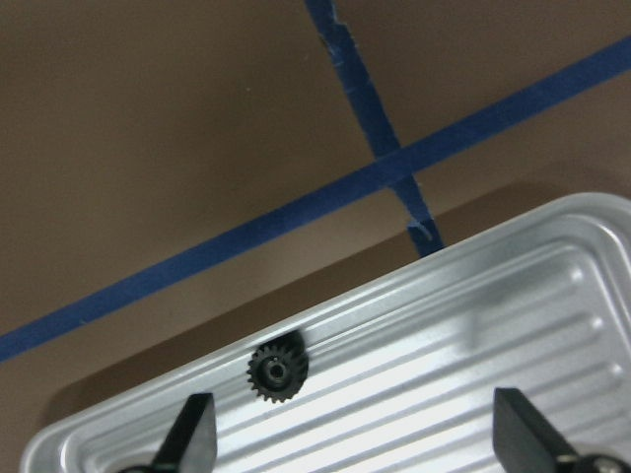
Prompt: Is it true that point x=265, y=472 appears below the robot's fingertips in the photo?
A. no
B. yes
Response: B

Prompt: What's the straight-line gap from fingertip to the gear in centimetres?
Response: 2.9 centimeters

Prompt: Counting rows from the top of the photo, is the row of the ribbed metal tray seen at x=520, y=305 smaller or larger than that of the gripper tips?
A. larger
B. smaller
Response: B

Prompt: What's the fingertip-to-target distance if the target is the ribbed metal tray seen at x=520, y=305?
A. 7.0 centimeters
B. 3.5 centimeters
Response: A

